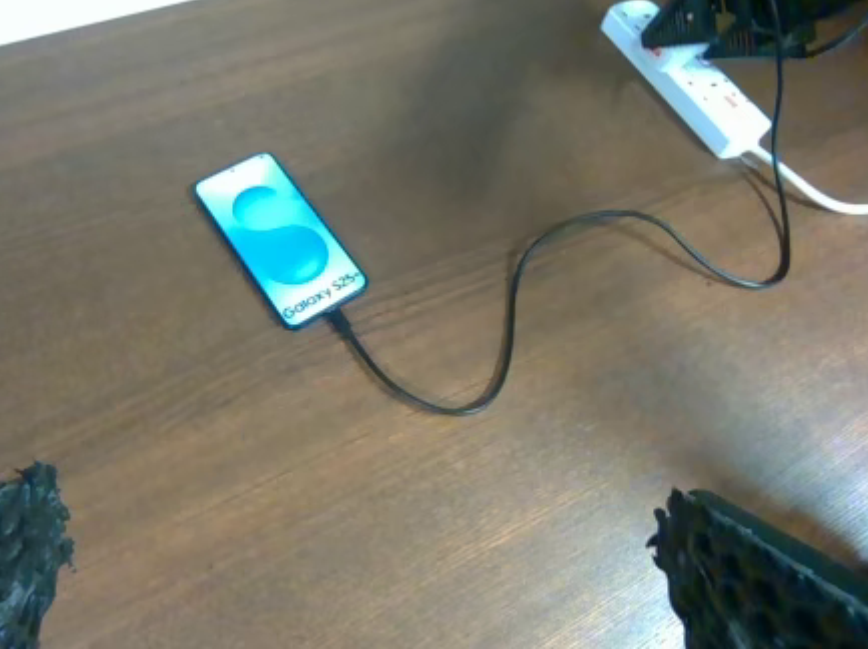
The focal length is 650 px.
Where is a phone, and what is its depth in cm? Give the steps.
Pixel: (299, 265)
Opposite edges: (243, 262), (316, 213)
Size in pixels = sqrt((316 - 243)^2 + (262 - 213)^2) = 88 px
Actual size ≈ 7.3 cm
Distance = focal length * actual size / size in pixels = 650 * 7.3 / 88 = 53.9 cm
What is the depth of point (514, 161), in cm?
60.5
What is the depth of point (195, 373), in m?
0.472
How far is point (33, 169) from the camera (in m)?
0.543
